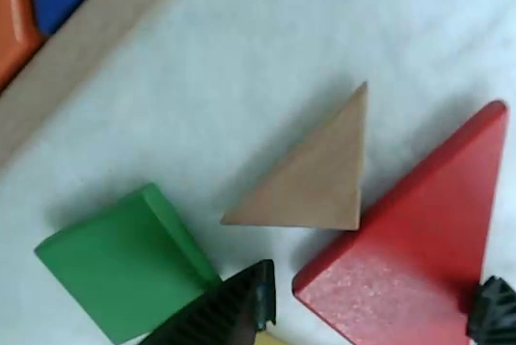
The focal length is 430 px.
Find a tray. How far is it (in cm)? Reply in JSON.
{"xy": [57, 77], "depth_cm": 9.2}
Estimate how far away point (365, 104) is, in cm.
9.3
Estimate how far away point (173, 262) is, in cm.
10.7
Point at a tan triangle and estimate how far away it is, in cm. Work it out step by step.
Pixel: (312, 171)
Edge pixels: (291, 149), (359, 222)
Span in pixels = sqrt((359 - 291)^2 + (222 - 149)^2) = 100 px
Actual span: about 2.3 cm
Distance from the camera = focal length * actual span / span in pixels = 430 * 2.3 / 100 = 9.9 cm
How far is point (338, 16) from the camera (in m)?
0.093
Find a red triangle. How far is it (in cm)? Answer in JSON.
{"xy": [413, 264], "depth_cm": 10.7}
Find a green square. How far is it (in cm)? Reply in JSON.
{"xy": [124, 264], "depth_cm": 10.8}
